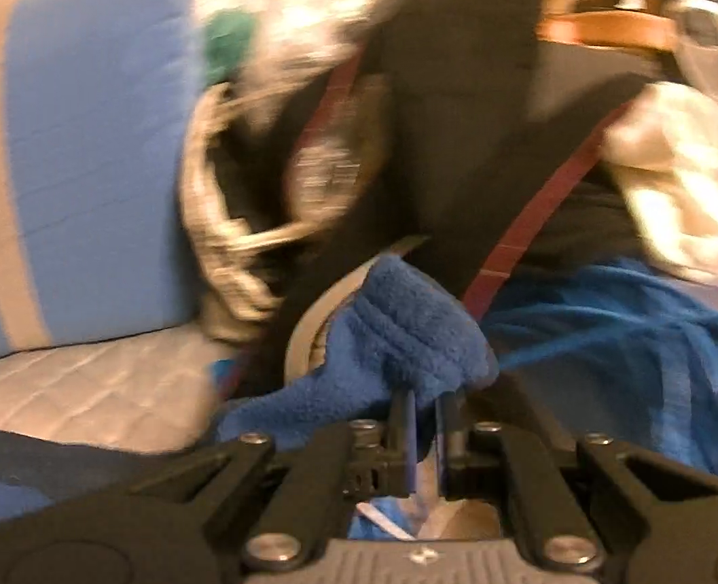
How far into the scene is the point at (229, 30), counting from the camera? I need it in meters. Round it. 0.41m
From the camera, how far is the point at (303, 93)? I need it in meters. Round it. 0.34m
Of the point at (378, 115) and the point at (147, 309), which is a longer way from the camera? The point at (147, 309)
From the camera, how far is the point at (435, 60)? I need it in meters. Round it. 0.32m
does the point at (175, 207) exceed 0.5m in distance from the camera No
